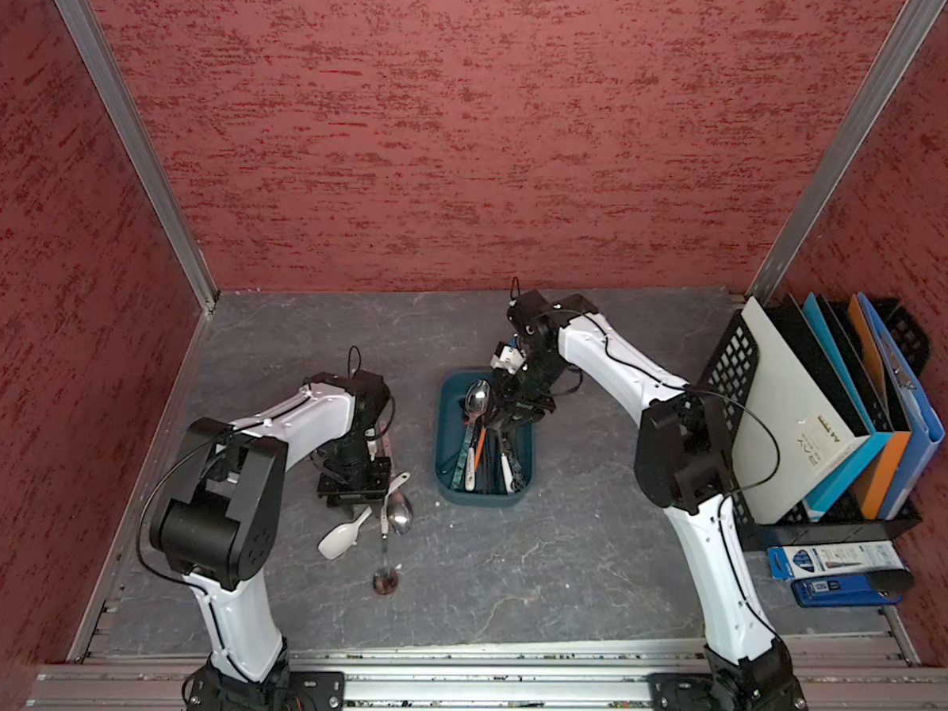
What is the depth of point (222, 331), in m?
1.172
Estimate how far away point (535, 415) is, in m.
0.901
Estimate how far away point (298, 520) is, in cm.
91.5
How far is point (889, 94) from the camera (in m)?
0.896
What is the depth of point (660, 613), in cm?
83.3
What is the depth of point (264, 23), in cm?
83.8
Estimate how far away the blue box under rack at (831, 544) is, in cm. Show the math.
Actual size ≈ 17.9 cm
Endpoints: (774, 548), (888, 539)
Apparent size = √((888 − 774)² + (548 − 539)²) = 114 px
Focal length ≈ 570 px
Distance from the camera = focal length × actual size ÷ apparent size = 570 × 17.9 ÷ 114 = 89.5 cm
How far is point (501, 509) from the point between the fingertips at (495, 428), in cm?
13.2
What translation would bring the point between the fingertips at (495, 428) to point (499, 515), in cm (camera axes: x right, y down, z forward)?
0.4, 13.6, -3.3
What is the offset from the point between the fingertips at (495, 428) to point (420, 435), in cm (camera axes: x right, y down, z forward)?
-12.9, 2.0, 5.4
